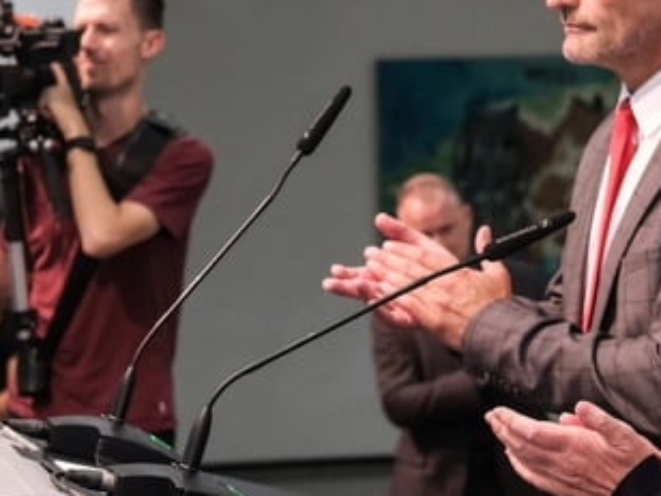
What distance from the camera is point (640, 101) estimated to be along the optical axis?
2.56 metres

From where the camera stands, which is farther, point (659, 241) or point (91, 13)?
point (91, 13)

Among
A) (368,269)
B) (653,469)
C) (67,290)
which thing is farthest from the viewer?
(67,290)

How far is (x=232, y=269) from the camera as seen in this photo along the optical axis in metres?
9.66

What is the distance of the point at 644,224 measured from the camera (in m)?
2.43

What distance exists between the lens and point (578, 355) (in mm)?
2349

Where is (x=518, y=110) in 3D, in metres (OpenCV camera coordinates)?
(0.92, -0.67, 9.94)

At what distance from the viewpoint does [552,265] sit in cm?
981

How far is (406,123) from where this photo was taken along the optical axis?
983 cm

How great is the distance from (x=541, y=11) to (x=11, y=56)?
247 inches

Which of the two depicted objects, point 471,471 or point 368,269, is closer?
point 368,269

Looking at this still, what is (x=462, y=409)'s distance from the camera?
437 cm

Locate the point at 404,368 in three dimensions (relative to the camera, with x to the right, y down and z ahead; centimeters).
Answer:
(17, 27, 452)

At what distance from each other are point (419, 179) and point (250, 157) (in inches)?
196

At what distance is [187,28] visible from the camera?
958 cm

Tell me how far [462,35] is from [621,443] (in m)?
8.18

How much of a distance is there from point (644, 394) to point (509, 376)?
0.16m

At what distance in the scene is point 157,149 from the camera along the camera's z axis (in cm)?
387

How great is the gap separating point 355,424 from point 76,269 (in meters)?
6.29

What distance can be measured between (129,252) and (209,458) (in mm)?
6666

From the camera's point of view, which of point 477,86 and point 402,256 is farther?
point 477,86

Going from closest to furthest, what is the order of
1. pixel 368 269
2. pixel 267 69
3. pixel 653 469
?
1. pixel 653 469
2. pixel 368 269
3. pixel 267 69

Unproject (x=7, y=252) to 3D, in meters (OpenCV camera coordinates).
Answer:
(-0.63, 0.01, 3.90)
